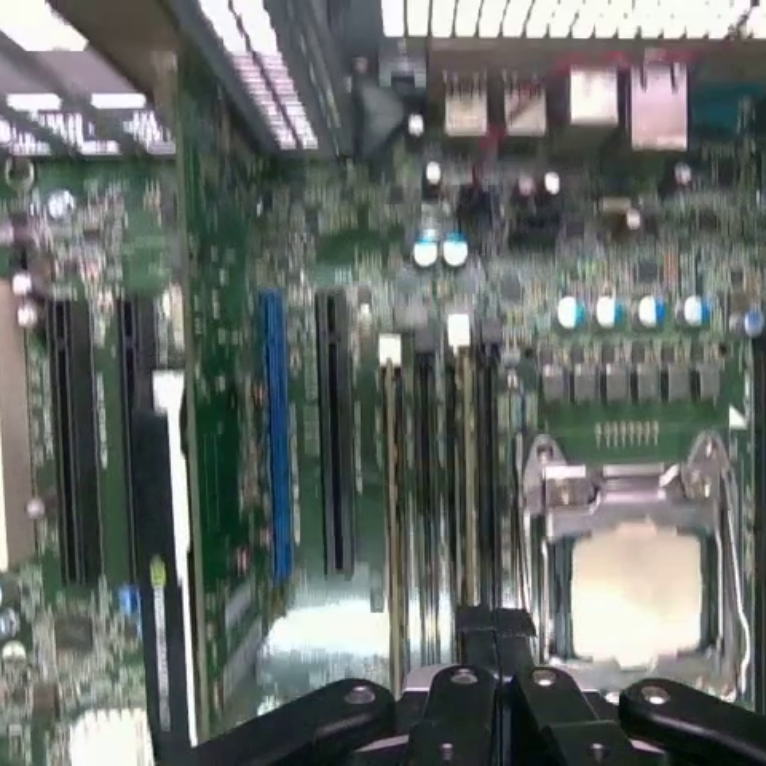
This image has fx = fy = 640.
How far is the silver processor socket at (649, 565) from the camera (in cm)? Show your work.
Real size ≈ 7.0 cm
Edge pixels: (531, 567), (737, 565)
Size in the image = √((737 - 531)² + (567 - 565)²) = 206 px
Depth = focal length · real size / size in the image = 640 · 7.0 / 206 = 21.7 cm
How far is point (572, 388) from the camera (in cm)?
20.7
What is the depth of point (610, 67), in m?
0.179
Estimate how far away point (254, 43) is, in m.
0.129
